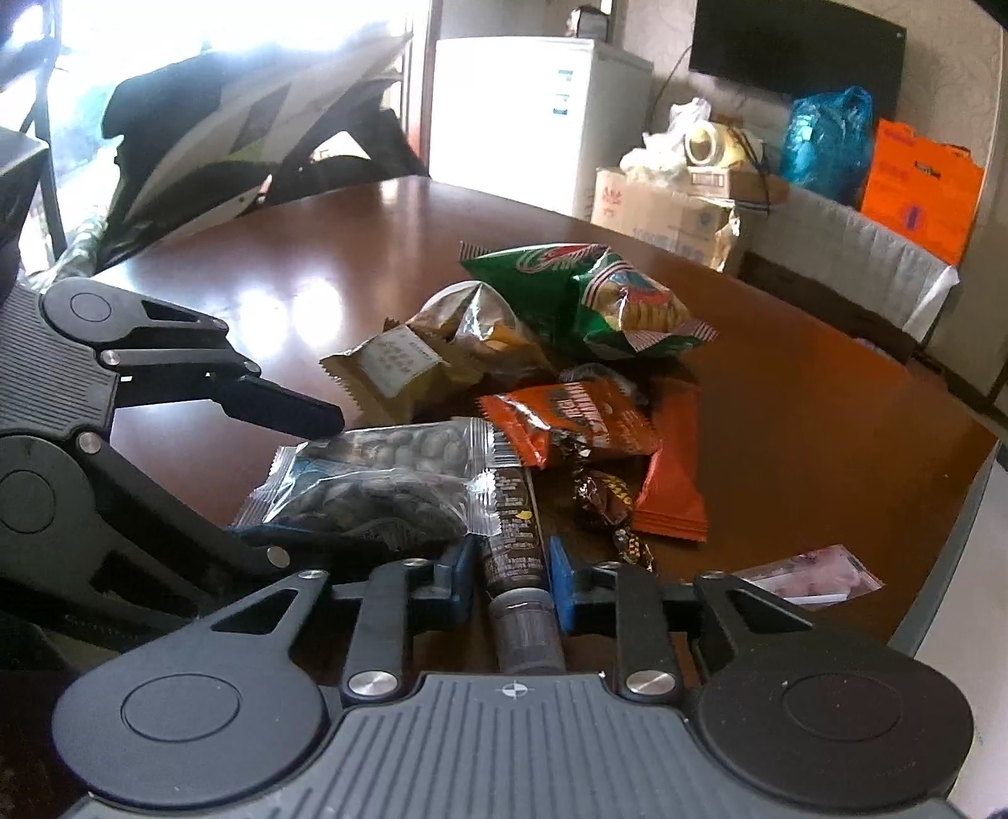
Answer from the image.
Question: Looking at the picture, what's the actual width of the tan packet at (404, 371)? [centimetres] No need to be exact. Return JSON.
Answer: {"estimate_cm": 6}

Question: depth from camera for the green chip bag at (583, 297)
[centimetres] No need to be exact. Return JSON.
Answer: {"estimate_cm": 24}

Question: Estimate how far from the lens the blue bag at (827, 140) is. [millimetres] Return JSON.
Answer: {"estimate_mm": 1121}

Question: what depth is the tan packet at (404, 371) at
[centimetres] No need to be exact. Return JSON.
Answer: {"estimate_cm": 21}

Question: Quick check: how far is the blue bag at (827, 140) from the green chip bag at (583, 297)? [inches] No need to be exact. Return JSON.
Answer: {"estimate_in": 65}

